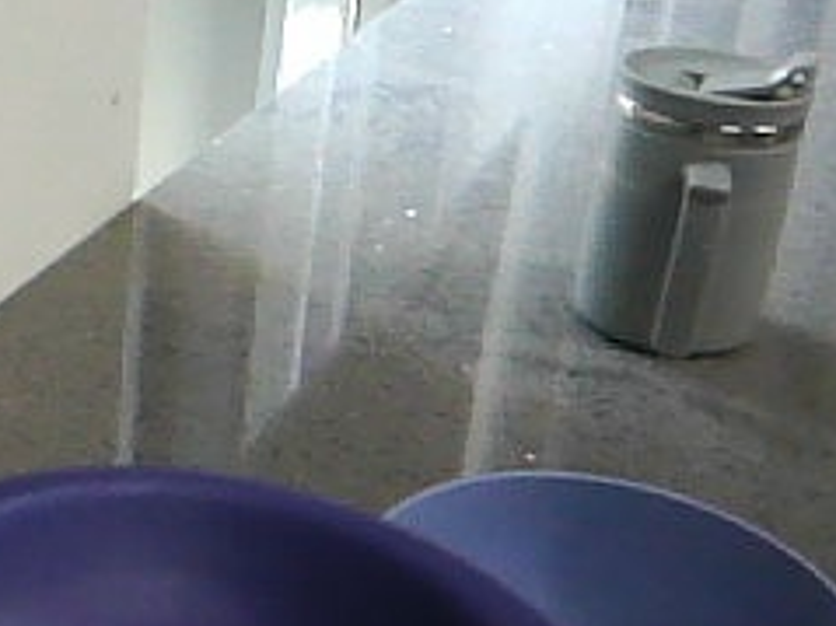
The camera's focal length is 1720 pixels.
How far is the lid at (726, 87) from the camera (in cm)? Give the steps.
Real size ≈ 8.0 cm
Opposite edges: (620, 81), (808, 93)
Size in pixels = √((808 − 620)² + (93 − 81)²) = 188 px
Depth = focal length × real size ÷ size in pixels = 1720 × 8.0 ÷ 188 = 73.2 cm
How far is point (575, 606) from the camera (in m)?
0.56
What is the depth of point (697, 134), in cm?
74.4
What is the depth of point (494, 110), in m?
1.07
